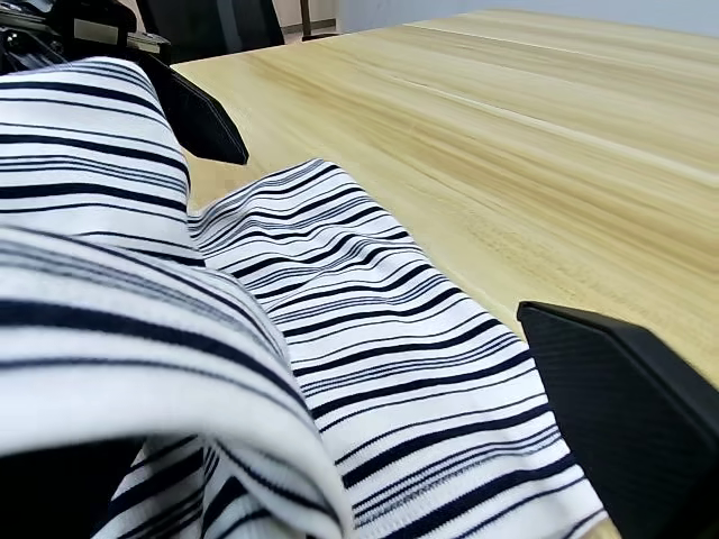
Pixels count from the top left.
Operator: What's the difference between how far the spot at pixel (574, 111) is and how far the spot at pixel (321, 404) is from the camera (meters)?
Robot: 0.217 meters
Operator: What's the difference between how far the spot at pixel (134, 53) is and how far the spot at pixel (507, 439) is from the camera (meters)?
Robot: 0.050 meters
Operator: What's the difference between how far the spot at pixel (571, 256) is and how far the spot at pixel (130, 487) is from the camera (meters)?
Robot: 0.077 meters
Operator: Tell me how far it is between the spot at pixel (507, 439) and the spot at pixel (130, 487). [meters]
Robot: 0.125 meters
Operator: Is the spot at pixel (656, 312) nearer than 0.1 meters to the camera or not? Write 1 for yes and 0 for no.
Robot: 0
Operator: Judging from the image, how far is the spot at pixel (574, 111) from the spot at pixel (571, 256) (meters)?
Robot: 0.251 meters
